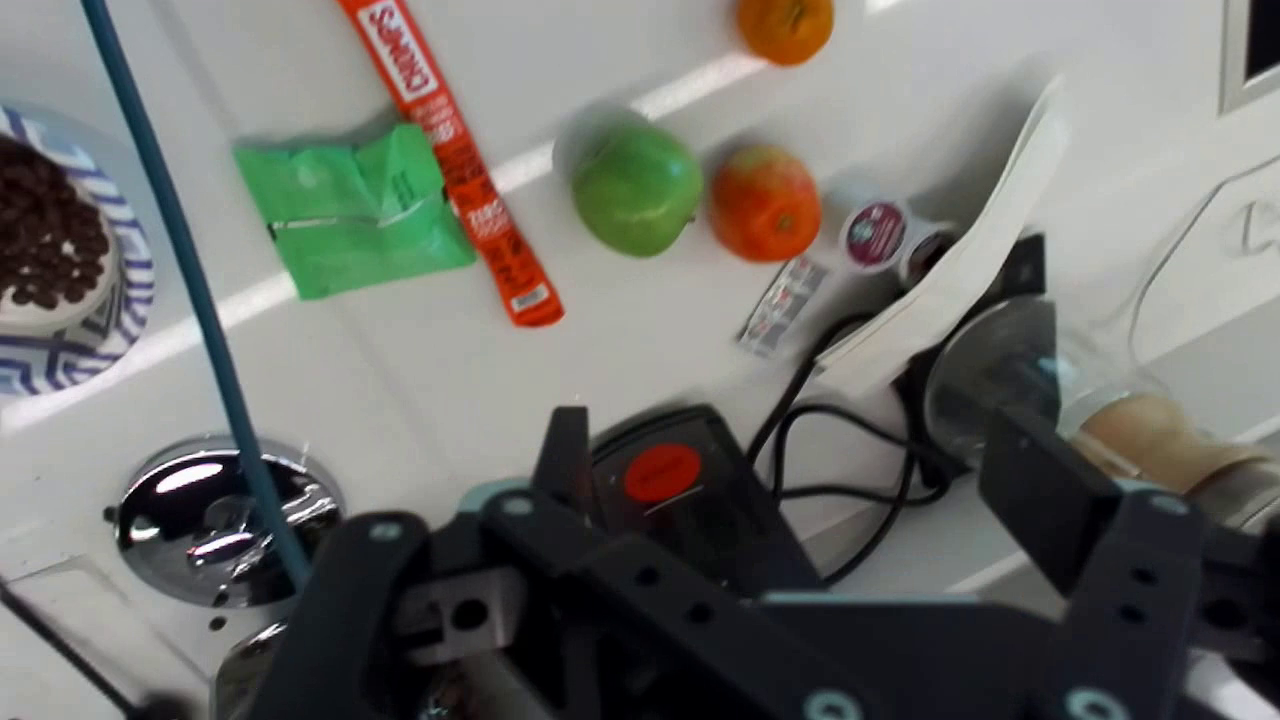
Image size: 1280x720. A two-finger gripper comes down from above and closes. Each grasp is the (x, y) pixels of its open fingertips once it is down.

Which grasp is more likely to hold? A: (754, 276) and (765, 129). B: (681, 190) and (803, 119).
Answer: A

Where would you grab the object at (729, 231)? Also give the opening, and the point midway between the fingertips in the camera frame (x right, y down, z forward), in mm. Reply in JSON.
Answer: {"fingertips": [[716, 263], [805, 141]], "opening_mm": 87, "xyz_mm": [68, -96, 440]}

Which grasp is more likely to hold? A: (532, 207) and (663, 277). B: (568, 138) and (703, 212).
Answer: B

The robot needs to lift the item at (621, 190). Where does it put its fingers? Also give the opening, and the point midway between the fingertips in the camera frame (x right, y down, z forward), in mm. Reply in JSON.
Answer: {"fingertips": [[574, 244], [692, 127]], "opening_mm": 90, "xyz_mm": [-7, -97, 402]}

